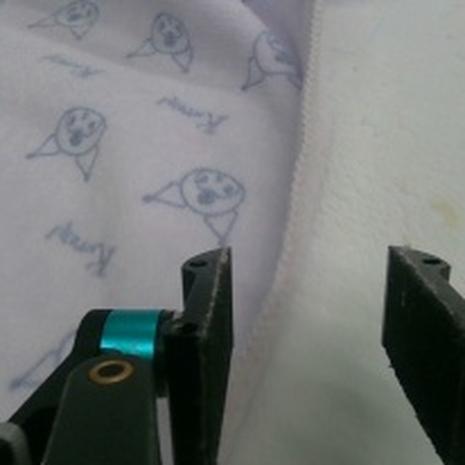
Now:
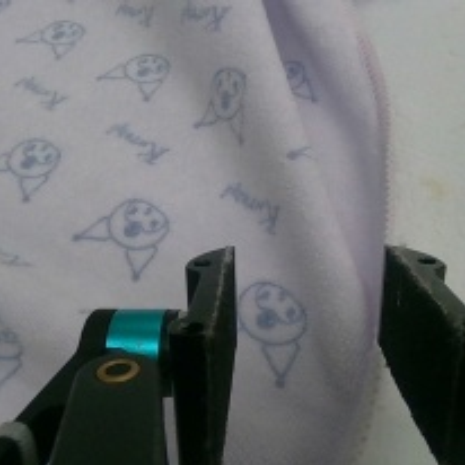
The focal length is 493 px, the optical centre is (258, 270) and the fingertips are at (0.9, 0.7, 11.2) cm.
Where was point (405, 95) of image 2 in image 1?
[409, 105]
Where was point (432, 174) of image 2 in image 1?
[443, 196]
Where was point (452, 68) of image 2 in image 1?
[460, 73]
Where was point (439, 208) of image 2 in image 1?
[452, 236]
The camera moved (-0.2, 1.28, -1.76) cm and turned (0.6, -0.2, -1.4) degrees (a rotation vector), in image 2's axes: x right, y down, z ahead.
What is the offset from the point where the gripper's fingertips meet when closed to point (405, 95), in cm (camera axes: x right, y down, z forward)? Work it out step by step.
Match in image 1: (409, 105)
Lens distortion: small
With the camera's turn undone = (409, 105) rotated by (-0.6, 0.2, 1.4) degrees = (414, 114)
Disparity in y = 114 − 95 = 19 px
Pixels from centre = 114 − 270 = -156 px
Depth = (focal length × move down − pixels from centre × move ahead) / disparity = (493 × 1.28 − (-156) × (-1.76)) / 19 = (631.04 − 274.56) / 19 = 356.48 / 19 = 18.8 cm
Right of the camera = (x − centre x) × depth / focal length = (405 − 258) × 18.8 / 493 = 5.6 cm
Down from the camera = (y − centre y) × depth / focal length = (95 − 270) × 18.8 / 493 = -6.7 cm
Offset = (right, down, depth) − fingertips = (5.6, -6.7, 18.8) − (0.9, 0.7, 11.2) = (4.7, -7.4, 7.6) cm
Would closing now pinch that exact spot? no
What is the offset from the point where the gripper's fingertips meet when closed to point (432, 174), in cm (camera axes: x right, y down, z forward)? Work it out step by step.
Match in image 1: (443, 196)
Lens distortion: small
With the camera's turn undone = (443, 196) rotated by (-0.6, 0.2, 1.4) degrees = (446, 206)
Disparity in y = 206 − 174 = 32 px
Pixels from centre = 206 − 270 = -64 px
Depth = (focal length × move down − pixels from centre × move ahead) / disparity = (493 × 1.28 − (-64) × (-1.76)) / 32 = (631.04 − 112.64) / 32 = 518.4 / 32 = 16.2 cm
Right of the camera = (x − centre x) × depth / focal length = (432 − 258) × 16.2 / 493 = 5.7 cm
Down from the camera = (y − centre y) × depth / focal length = (174 − 270) × 16.2 / 493 = -3.2 cm
Offset = (right, down, depth) − fingertips = (5.7, -3.2, 16.2) − (0.9, 0.7, 11.2) = (4.8, -3.9, 5.0) cm
Would closing now pinch that exact spot? no
